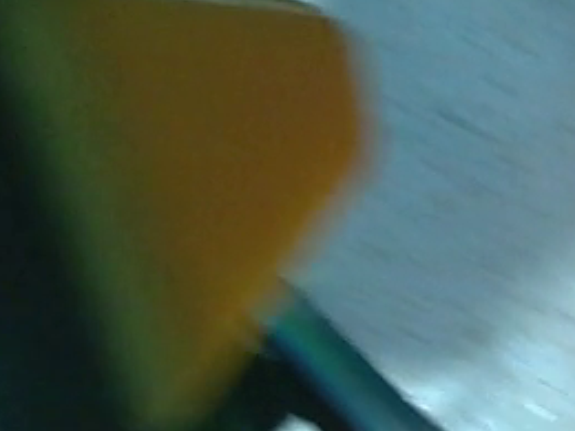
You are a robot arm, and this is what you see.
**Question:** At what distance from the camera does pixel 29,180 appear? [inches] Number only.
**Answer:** 2.4

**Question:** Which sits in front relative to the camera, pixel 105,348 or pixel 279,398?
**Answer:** pixel 105,348

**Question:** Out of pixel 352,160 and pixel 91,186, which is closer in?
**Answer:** pixel 91,186

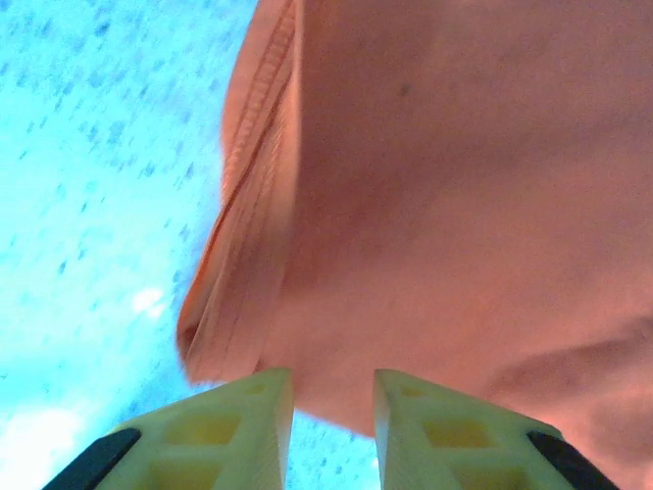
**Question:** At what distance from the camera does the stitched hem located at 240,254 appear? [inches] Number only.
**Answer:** 5.4

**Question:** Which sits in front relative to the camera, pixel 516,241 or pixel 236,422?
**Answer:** pixel 236,422

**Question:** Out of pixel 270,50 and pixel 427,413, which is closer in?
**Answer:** pixel 427,413

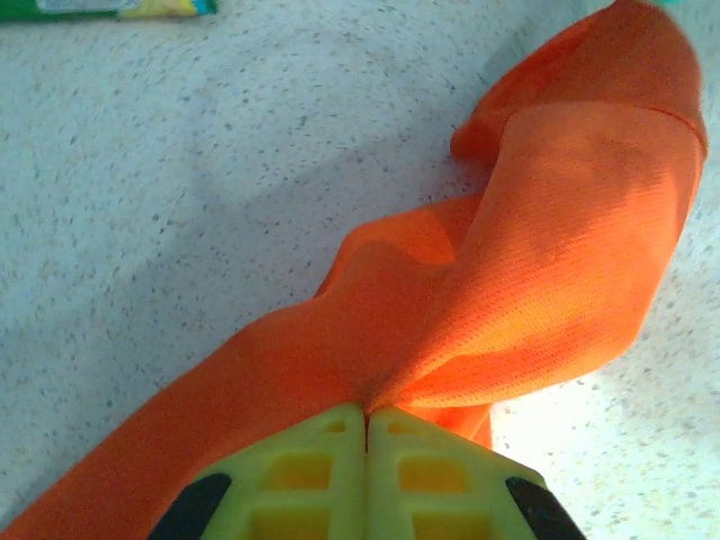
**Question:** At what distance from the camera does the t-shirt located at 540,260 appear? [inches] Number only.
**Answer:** 5.3

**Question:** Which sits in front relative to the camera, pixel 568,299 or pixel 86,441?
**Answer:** pixel 568,299

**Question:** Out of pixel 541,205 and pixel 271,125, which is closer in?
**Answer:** pixel 541,205

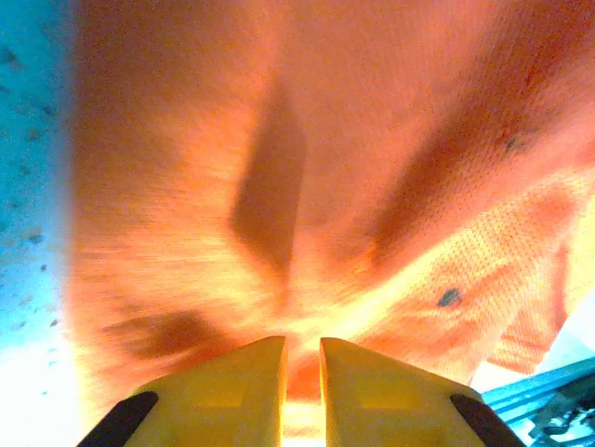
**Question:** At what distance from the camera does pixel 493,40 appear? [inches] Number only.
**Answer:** 3.3

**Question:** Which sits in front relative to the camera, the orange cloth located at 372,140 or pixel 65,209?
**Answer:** pixel 65,209

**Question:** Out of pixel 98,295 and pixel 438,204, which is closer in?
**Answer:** pixel 98,295

